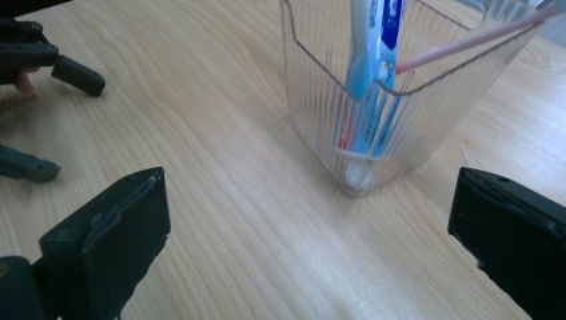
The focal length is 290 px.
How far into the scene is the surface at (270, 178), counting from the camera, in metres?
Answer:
0.222 metres
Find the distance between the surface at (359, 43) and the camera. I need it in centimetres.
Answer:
17.6 centimetres
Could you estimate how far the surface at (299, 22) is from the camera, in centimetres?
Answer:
19.4 centimetres
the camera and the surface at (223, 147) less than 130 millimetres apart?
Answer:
no
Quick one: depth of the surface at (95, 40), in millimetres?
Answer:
336 millimetres
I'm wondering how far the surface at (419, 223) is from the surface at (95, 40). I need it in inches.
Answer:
15.3 inches
